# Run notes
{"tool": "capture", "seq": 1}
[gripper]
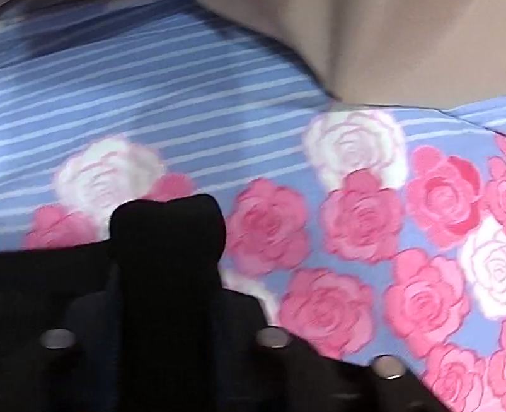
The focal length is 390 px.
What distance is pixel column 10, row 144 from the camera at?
12.2 centimetres

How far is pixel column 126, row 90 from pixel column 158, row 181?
3.9 centimetres

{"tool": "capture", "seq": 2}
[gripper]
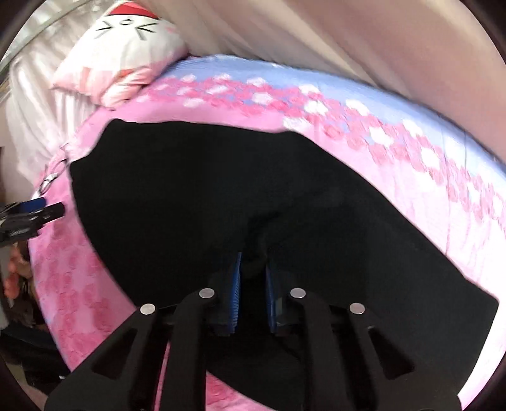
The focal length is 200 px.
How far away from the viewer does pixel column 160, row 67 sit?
37.8 centimetres

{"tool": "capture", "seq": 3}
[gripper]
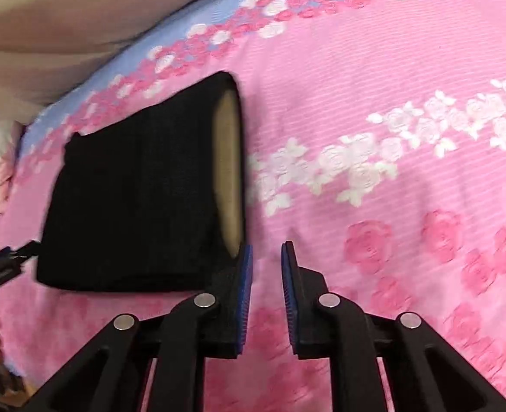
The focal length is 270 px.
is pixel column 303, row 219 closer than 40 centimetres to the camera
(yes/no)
yes

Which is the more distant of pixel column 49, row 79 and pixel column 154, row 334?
pixel column 49, row 79

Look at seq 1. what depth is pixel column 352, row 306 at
11.8 centimetres

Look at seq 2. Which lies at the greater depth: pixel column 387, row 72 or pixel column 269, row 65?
pixel column 269, row 65

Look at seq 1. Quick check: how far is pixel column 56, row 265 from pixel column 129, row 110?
6.0 centimetres

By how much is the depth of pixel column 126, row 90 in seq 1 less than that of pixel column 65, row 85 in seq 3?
32.2 centimetres

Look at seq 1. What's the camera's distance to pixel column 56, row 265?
11.2 centimetres

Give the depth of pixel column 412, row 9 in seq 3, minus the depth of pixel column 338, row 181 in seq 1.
8.6 centimetres

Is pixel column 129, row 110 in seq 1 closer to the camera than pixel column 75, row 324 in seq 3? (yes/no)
yes

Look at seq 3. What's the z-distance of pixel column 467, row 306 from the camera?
12.7 centimetres

